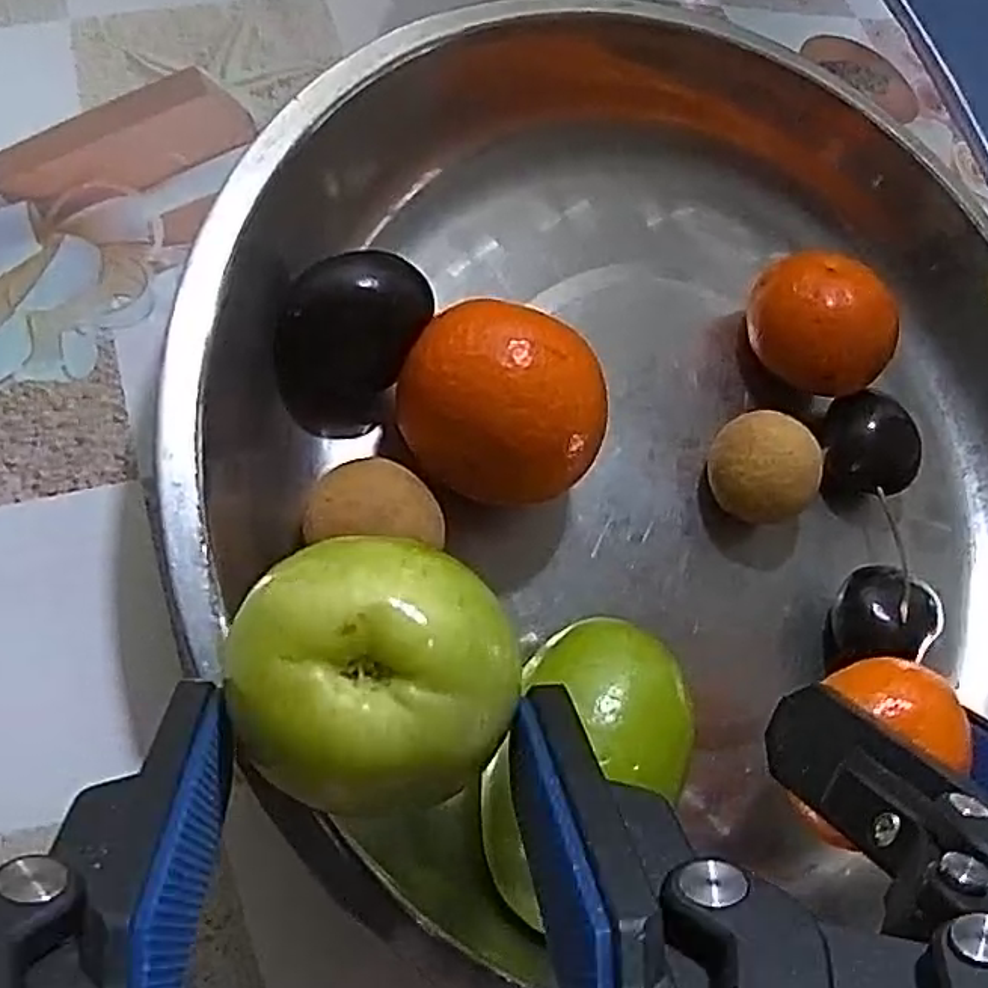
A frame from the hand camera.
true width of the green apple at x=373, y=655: 1.3 inches.
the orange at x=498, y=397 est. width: 1.5 inches.
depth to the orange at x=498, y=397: 6.3 inches.
